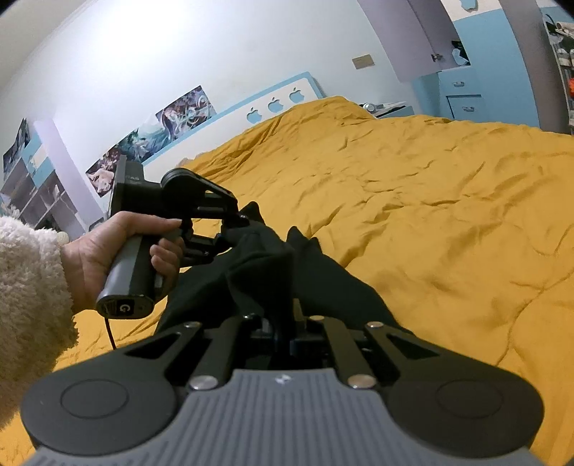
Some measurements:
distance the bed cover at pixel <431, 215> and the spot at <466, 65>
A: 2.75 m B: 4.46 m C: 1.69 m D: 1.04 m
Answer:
C
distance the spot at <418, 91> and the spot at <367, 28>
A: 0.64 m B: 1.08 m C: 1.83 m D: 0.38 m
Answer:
A
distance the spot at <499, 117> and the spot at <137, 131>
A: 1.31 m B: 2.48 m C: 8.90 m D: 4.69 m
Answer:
B
